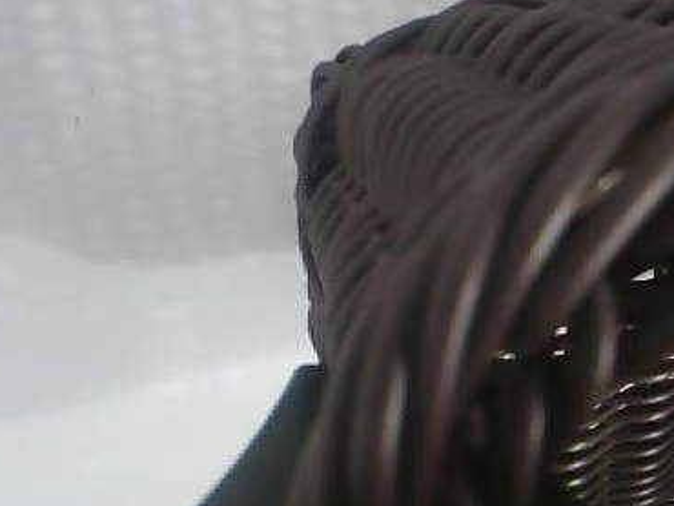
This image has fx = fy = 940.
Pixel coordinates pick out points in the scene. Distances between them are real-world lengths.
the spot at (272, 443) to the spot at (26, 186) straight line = 6.2 inches
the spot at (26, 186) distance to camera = 9.2 inches
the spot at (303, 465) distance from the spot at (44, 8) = 6.5 inches
